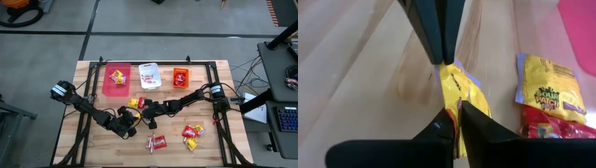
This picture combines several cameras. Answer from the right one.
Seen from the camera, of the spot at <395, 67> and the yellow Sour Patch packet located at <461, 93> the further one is the spot at <395, 67>.
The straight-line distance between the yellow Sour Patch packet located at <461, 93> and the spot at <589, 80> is 188 mm.
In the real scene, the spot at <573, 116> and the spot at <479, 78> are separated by 94 mm, point to point.
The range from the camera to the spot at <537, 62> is 172 mm.
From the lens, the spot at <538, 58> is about 176 mm away.
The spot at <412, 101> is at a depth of 144 mm.
